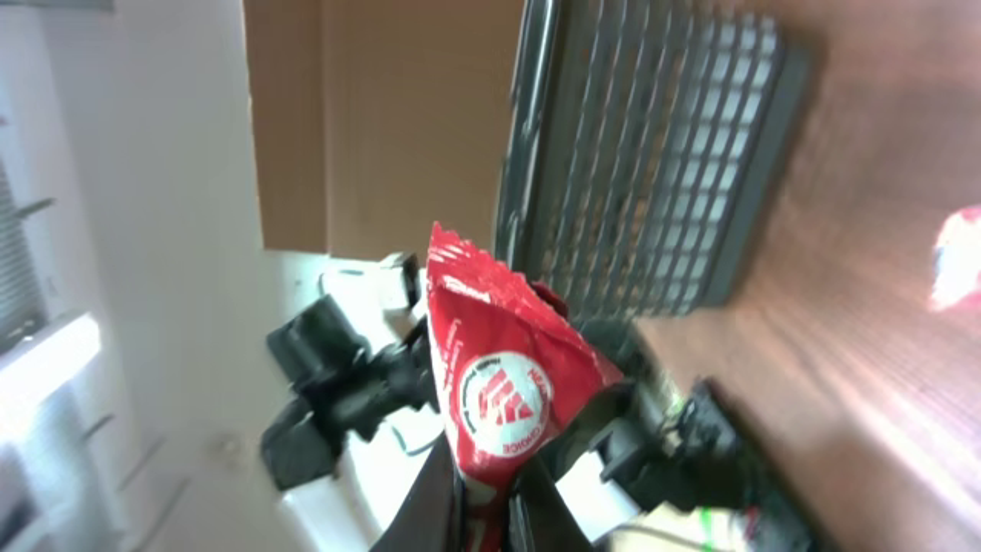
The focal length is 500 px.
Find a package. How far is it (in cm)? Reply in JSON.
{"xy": [518, 370], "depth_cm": 7.4}
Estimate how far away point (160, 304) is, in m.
3.097
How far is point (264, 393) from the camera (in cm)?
334.4
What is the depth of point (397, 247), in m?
1.075
